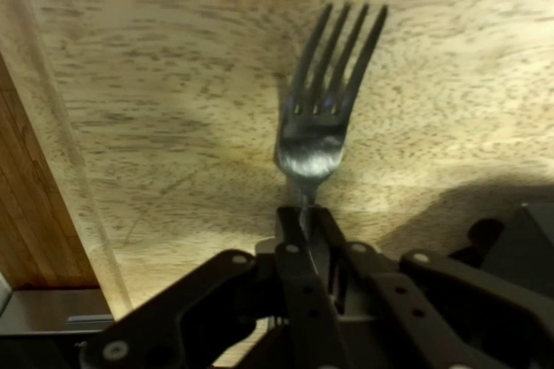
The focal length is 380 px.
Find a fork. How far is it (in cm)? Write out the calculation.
Location: (317, 106)
Edges: (283, 102), (348, 123)
Apparent size = √((348 − 283)² + (123 − 102)²) = 68 px
True size ≈ 2.5 cm
Distance = focal length × true size / apparent size = 380 × 2.5 / 68 = 14.0 cm
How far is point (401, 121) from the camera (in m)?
0.143
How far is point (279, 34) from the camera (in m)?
0.122
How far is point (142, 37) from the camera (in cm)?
12.2
